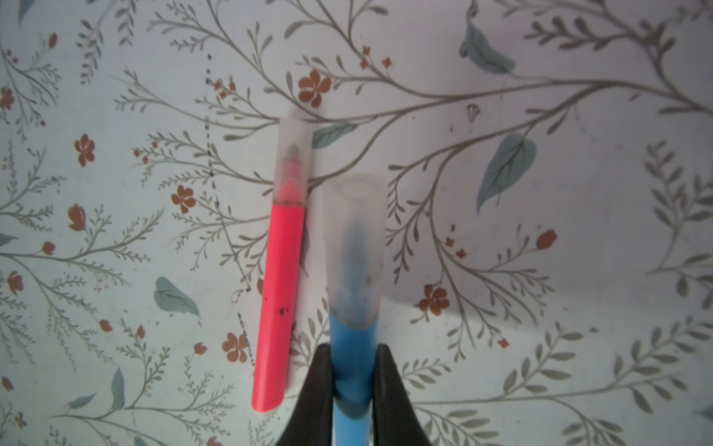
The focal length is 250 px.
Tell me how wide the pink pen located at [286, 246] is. The breadth of the pink pen located at [286, 246] is about 1.4 cm.
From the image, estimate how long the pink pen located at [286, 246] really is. In real life, the pink pen located at [286, 246] is about 13.0 cm long.
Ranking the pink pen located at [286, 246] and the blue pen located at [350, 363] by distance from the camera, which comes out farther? Of the two, the pink pen located at [286, 246] and the blue pen located at [350, 363], the farther is the pink pen.
